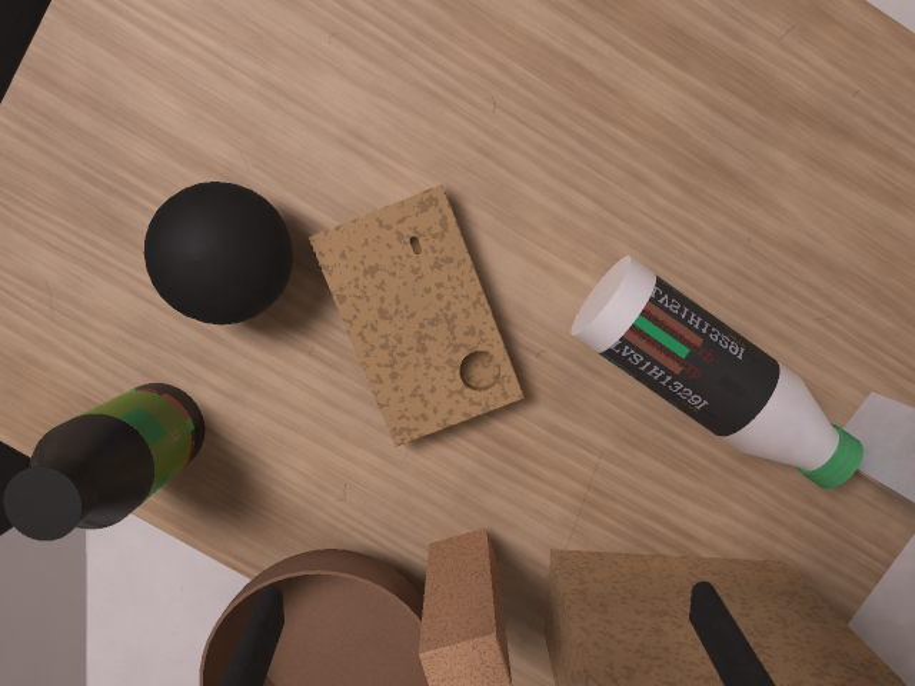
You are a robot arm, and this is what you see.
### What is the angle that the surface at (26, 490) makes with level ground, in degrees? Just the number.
0

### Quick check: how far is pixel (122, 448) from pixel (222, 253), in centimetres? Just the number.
9.2

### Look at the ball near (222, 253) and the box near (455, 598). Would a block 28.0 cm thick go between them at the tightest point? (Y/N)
N

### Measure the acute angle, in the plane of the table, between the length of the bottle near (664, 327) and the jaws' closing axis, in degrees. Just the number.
35

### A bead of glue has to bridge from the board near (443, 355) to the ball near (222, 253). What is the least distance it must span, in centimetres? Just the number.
0.8

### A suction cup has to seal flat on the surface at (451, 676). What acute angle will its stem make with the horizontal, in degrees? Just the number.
90

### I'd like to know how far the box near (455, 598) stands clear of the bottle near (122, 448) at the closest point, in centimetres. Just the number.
13.3

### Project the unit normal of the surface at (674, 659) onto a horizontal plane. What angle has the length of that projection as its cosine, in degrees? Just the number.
0

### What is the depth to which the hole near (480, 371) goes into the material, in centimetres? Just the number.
1.1

